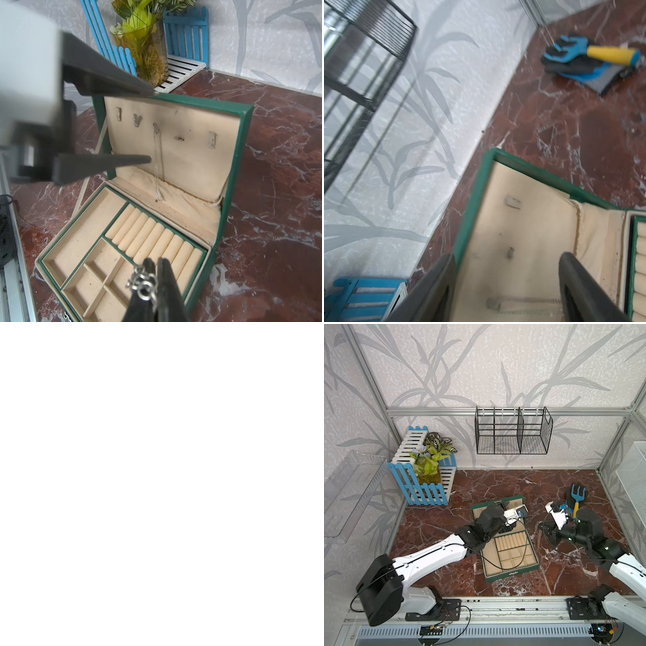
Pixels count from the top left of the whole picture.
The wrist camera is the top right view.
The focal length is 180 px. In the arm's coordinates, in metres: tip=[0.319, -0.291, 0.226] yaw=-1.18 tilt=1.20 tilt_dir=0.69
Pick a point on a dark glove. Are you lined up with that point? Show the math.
Dark glove: pixel (575, 65)
Going straight down, the gripper lands at: (610, 284)
Error right in the image: about 0.060 m (measured in the arm's xy plane; from this camera angle, the point appears left of the landing spot)
Error up in the image: about 0.386 m
Image right, in the arm's axes = (cos(yaw), sin(yaw)) = (cos(-1.18), sin(-1.18)) = (0.381, -0.925)
Image up, in the arm's axes = (-sin(yaw), cos(yaw)) = (0.925, 0.381)
Move = error right * image right + error up * image up = 0.060 * (0.381, -0.925) + 0.386 * (0.925, 0.381) = (0.380, 0.092) m
Goal = tip + move = (0.319, -0.291) + (0.380, 0.092) = (0.699, -0.199) m
Length of the move = sqrt(0.380^2 + 0.092^2) = 0.391 m
Lined up (within 0.02 m)? 0.391 >= 0.02, so no
